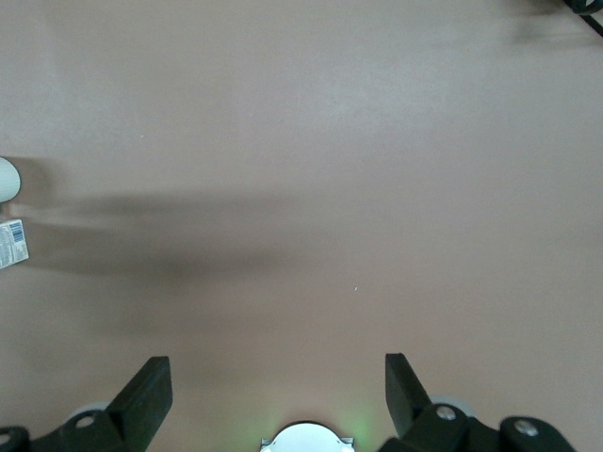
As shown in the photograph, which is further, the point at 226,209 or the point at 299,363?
the point at 299,363

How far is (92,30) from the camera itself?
55.3 cm

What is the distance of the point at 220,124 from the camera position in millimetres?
584

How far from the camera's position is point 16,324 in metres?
0.680

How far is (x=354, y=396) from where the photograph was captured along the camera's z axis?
0.700m

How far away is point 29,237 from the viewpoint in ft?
2.087

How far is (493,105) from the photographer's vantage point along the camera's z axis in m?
0.565

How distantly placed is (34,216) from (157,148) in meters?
0.257

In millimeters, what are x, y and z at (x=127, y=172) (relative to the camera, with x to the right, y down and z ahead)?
(-295, -91, 606)

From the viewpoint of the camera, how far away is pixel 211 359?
687 mm

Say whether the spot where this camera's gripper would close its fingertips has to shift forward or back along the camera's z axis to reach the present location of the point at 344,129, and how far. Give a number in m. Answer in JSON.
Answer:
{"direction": "forward", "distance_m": 0.417}

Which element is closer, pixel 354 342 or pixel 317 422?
pixel 354 342

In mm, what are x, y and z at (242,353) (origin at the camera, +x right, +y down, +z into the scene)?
(-115, 237, 683)

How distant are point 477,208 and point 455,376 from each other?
32.4 cm

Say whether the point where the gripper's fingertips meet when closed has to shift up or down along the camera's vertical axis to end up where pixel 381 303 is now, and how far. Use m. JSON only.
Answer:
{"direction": "down", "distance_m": 0.077}

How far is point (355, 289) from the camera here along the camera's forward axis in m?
0.647

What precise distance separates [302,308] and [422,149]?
1.118ft

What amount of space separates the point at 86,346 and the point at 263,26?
2.138 feet

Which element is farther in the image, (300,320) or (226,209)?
(300,320)

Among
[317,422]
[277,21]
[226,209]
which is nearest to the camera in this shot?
[277,21]

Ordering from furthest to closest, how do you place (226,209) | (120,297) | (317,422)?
1. (317,422)
2. (120,297)
3. (226,209)

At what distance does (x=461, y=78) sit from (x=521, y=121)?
0.393 ft

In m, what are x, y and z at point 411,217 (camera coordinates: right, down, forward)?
(0.181, -0.018, 0.613)

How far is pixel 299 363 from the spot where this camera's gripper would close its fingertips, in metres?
0.558

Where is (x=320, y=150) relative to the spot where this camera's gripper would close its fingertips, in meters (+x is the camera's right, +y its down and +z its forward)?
(0.038, -0.185, 0.426)

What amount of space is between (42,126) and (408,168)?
0.601 metres

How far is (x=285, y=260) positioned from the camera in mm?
637
